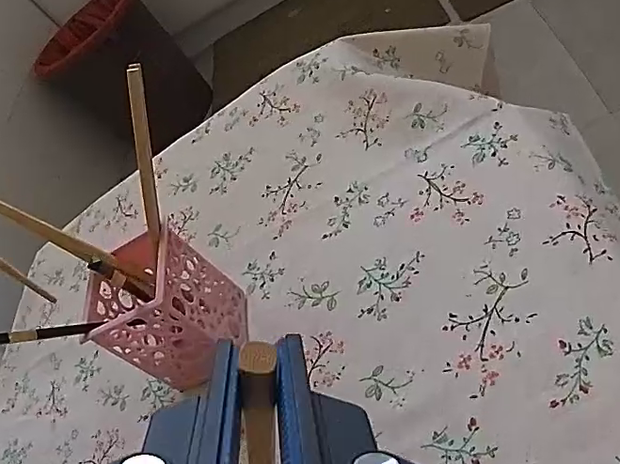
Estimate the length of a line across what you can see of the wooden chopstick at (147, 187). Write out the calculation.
Real size ≈ 12.8 cm
Edge pixels: (132, 64), (156, 254)
Size in the image = √((156 - 132)² + (254 - 64)²) = 192 px
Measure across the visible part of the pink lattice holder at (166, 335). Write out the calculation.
Real size ≈ 9.4 cm
Edge pixels: (125, 360), (208, 261)
Size in the image = √((208 - 125)² + (360 - 261)²) = 129 px
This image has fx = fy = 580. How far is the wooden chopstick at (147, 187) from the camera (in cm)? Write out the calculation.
Distance = focal length · real size / size in the image = 580 · 12.8 / 192 = 38.7 cm
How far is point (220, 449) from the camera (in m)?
0.087
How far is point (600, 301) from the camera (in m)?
0.287
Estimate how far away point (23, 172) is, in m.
0.990
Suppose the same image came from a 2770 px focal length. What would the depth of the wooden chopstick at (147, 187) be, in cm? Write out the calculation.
Distance = focal length · real size / size in the image = 2770 · 12.8 / 192 = 184.7 cm
